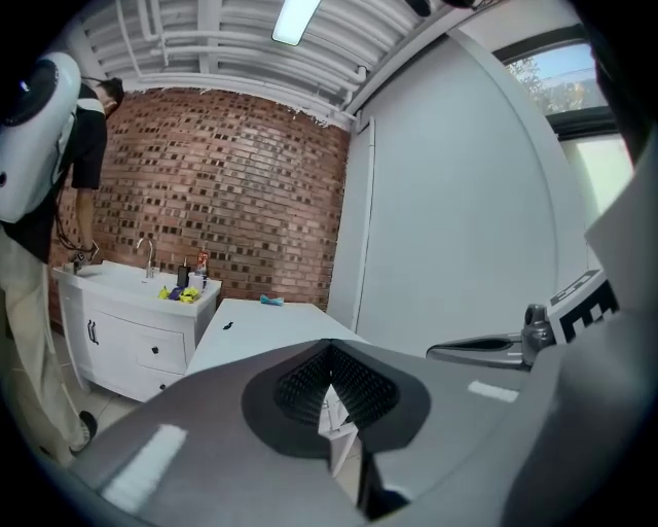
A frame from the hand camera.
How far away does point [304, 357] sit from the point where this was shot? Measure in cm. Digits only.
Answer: 8.3
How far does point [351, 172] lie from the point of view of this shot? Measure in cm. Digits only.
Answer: 126.9
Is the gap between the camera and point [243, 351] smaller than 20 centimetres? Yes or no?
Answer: no
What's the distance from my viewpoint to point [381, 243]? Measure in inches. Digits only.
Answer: 33.8
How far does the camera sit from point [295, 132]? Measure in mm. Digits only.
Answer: 1123
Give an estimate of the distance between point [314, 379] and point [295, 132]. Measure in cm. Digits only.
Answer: 163.3
